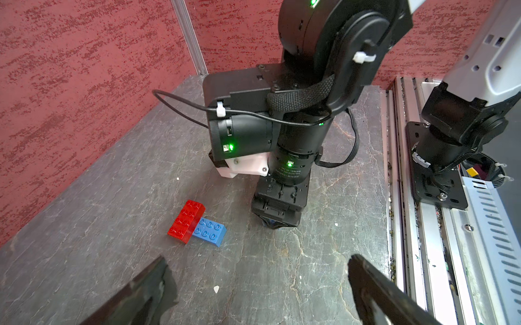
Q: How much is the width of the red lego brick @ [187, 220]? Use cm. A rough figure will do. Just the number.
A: 4
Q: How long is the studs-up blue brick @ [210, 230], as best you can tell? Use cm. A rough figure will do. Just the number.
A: 5
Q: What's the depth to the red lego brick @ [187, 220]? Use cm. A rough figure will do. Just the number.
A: 31
